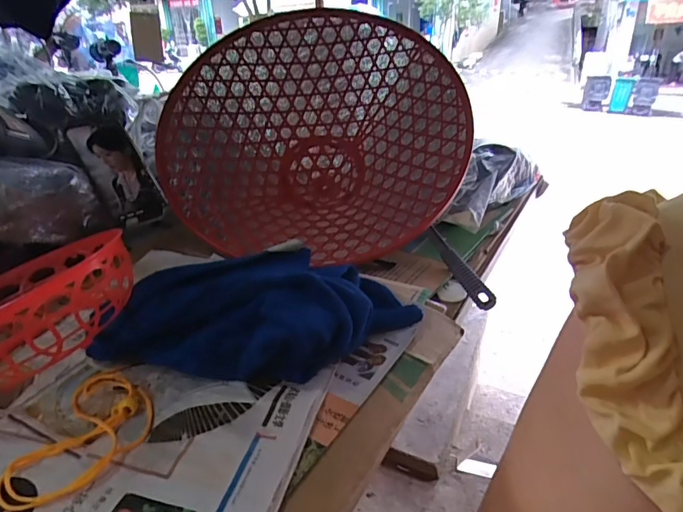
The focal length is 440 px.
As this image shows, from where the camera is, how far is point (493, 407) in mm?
1918

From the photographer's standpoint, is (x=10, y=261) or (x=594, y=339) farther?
(x=10, y=261)

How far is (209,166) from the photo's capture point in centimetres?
64.1

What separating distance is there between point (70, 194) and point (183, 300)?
0.905 ft

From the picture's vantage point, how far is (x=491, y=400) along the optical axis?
1.96 meters

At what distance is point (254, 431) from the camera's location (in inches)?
12.46

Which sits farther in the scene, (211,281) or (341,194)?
(341,194)

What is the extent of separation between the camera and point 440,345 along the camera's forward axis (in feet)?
1.35

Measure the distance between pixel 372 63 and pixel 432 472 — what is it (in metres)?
1.06

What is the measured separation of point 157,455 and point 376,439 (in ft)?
0.50

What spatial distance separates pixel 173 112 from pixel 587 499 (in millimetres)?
637

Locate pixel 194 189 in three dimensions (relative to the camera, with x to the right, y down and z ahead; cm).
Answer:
(-20.0, -9.1, 61.0)

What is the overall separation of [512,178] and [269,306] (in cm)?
57.2

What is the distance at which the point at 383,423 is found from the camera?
0.33 m

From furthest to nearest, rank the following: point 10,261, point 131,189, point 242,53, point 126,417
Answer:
point 242,53 > point 131,189 > point 10,261 > point 126,417

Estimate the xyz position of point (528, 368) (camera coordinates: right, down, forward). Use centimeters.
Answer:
(96.9, 58.0, 228.4)

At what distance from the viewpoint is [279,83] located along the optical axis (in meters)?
0.70

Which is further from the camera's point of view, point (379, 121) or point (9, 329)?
point (379, 121)

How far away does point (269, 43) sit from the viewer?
682mm

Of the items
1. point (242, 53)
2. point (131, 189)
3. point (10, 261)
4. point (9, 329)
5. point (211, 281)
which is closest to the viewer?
point (9, 329)

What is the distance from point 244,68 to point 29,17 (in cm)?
27.6

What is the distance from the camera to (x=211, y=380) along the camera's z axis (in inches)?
14.21

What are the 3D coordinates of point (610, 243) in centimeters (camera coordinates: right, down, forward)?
(11.4, -0.5, 18.6)
